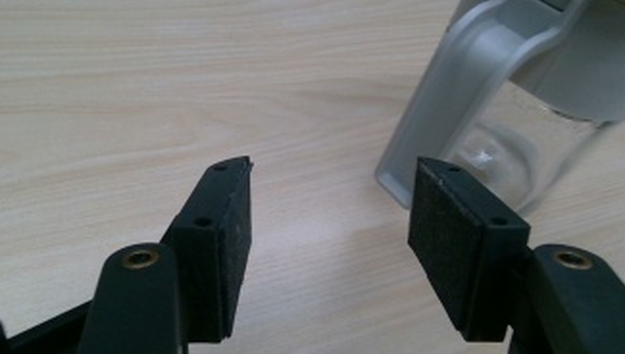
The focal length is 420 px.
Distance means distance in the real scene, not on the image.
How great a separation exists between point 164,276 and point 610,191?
0.247 metres

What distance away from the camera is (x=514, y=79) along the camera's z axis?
0.466ft

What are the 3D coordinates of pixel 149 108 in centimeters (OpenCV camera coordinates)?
(-8.0, -3.3, 20.3)

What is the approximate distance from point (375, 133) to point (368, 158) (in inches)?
0.80

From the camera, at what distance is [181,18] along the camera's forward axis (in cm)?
26.1

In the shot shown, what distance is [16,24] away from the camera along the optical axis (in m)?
0.227

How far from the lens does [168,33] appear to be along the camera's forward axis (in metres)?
0.248

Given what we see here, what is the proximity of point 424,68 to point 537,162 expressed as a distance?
125mm

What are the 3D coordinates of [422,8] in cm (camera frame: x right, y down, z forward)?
(8.6, -13.2, 33.4)

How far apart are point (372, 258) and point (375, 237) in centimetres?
1.1

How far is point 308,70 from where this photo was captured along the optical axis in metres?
0.249

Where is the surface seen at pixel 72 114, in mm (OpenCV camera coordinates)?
(-111, -29, 192)

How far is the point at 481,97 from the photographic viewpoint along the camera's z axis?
0.127 meters

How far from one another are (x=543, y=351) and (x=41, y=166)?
0.184 metres

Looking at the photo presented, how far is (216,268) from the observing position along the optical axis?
0.260ft

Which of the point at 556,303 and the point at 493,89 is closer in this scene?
the point at 556,303

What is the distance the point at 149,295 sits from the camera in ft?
0.209

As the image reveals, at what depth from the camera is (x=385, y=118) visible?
0.765 ft

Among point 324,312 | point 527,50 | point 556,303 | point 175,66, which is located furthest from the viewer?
point 175,66

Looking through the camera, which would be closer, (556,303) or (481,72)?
(556,303)

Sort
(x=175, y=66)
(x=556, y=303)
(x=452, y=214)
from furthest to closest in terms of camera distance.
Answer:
(x=175, y=66) → (x=452, y=214) → (x=556, y=303)

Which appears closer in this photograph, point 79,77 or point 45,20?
point 79,77

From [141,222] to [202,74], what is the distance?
0.100 metres
